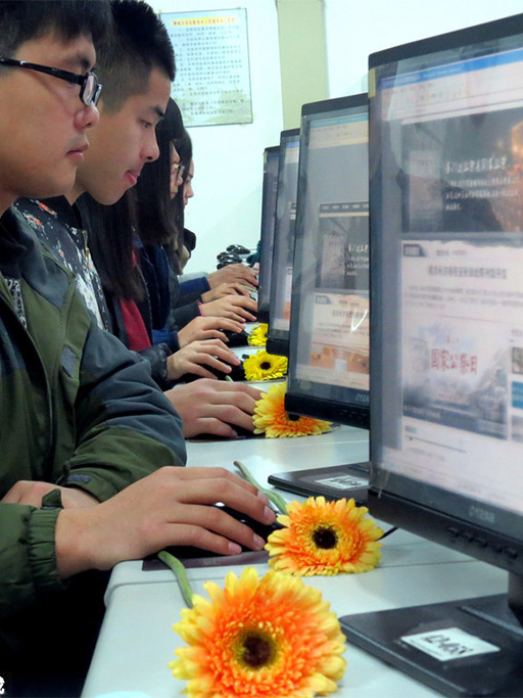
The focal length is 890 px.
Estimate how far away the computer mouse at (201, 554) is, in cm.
99.1
